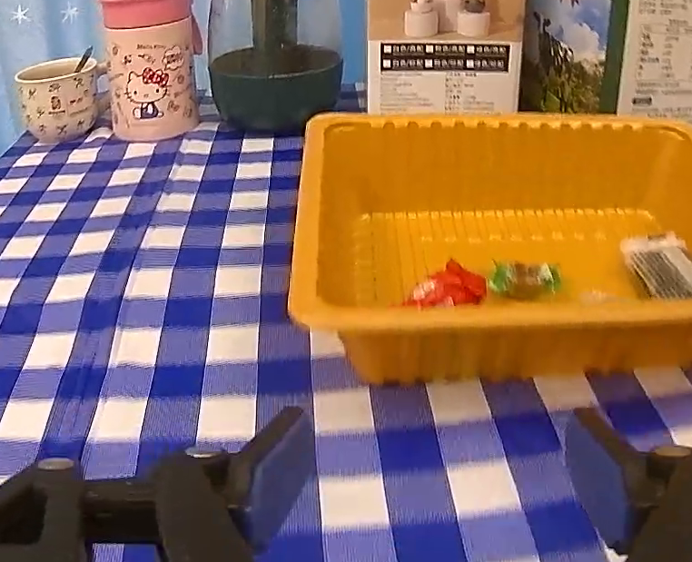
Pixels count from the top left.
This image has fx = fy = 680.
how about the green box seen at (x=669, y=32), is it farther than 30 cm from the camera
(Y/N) Y
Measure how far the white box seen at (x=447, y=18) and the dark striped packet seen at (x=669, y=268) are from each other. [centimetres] It's about 28.6 cm.
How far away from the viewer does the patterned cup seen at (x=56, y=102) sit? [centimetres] Approximately 59.3 cm.
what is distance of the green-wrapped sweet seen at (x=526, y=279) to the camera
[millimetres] It's roughly 378 mm from the lens.
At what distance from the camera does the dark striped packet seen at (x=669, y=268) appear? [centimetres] Estimated at 37.0 cm.
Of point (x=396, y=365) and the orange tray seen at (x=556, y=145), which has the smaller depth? Point (x=396, y=365) is closer to the camera.
